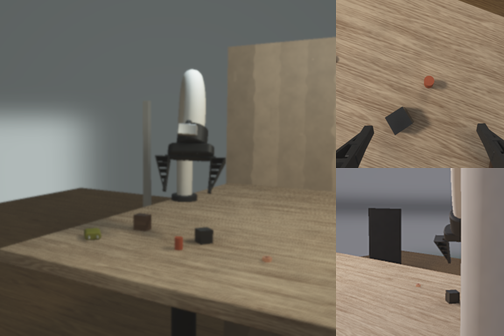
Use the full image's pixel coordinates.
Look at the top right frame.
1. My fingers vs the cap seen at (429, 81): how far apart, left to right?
Right 0.2 inches.
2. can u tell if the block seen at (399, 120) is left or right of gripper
Left.
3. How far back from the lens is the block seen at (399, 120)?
7.8 inches.
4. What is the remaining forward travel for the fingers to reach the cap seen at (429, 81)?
4.2 inches.
